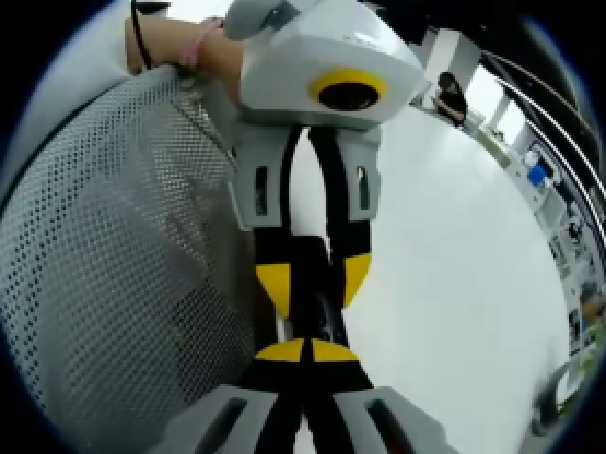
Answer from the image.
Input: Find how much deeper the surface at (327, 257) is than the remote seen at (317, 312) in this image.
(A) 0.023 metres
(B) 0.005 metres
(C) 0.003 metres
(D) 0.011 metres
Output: A
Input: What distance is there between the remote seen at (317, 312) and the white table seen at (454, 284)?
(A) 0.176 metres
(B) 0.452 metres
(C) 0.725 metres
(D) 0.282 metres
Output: A
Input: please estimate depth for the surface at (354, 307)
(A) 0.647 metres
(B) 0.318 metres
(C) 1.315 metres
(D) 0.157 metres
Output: D
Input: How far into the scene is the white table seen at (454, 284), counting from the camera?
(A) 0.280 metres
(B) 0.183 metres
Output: B
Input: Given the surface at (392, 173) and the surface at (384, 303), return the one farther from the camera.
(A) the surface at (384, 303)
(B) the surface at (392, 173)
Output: B
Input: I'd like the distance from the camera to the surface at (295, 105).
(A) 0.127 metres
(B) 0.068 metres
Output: B
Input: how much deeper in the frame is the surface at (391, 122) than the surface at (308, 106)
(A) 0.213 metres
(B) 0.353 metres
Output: B
